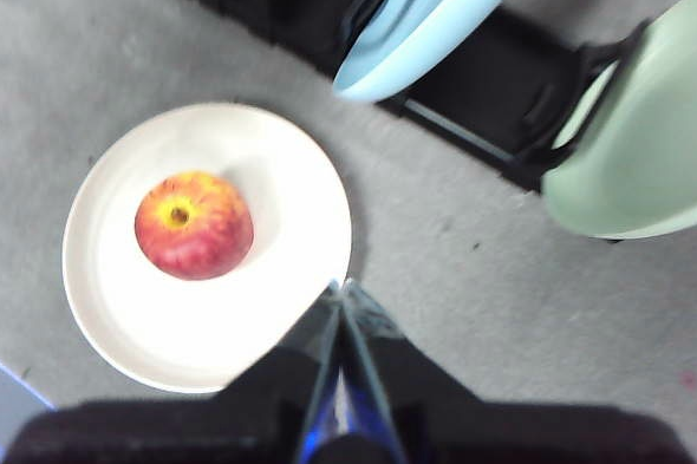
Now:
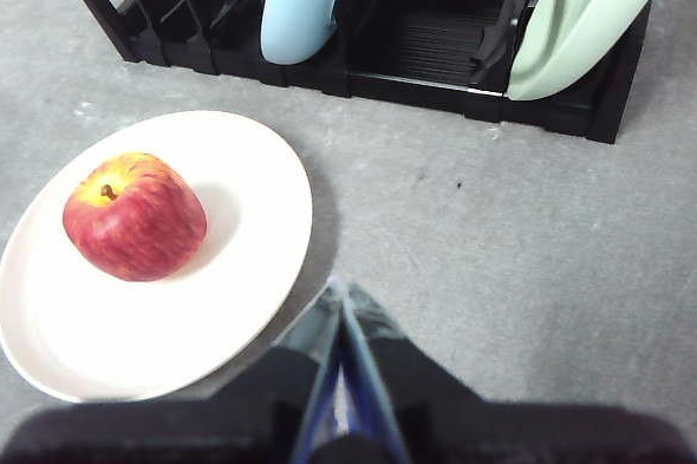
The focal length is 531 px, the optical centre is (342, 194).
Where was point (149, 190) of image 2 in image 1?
[217, 228]
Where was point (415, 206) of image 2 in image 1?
[434, 256]
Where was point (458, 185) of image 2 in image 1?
[475, 246]
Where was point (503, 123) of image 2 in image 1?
[531, 193]
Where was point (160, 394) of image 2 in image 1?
[206, 382]
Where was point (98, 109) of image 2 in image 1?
[148, 50]
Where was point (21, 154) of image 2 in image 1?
[68, 84]
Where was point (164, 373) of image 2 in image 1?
[209, 360]
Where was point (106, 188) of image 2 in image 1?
[177, 210]
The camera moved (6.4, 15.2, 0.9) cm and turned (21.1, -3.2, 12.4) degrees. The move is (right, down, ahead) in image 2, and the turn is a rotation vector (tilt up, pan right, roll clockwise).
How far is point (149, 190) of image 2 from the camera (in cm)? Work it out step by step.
In image 1: (217, 228)
Lens distortion: small
Without the rotation = (217, 228) rotated by (-21.1, 3.2, -12.4) degrees = (270, 462)
Disparity in y = 462 - 190 = 272 px
Pixels from centre = 462 - 194 = 268 px
Depth = (focal length · move down - pixels from centre · move ahead) / disparity = (531 · 15.2 - 268 · 0.9) / 272 = (8071.2 - 241.2) / 272 = 7830 / 272 = 28.8 cm
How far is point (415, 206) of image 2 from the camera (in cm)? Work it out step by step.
In image 1: (434, 256)
Lens distortion: small
Without the rotation = (434, 256) rotated by (-21.1, 3.2, -12.4) degrees = (513, 445)
Disparity in y = 445 - 206 = 239 px
Pixels from centre = 445 - 194 = 251 px
Depth = (focal length · move down - pixels from centre · move ahead) / disparity = (531 · 15.2 - 251 · 0.9) / 239 = (8071.2 - 225.9) / 239 = 7845.3 / 239 = 32.8 cm
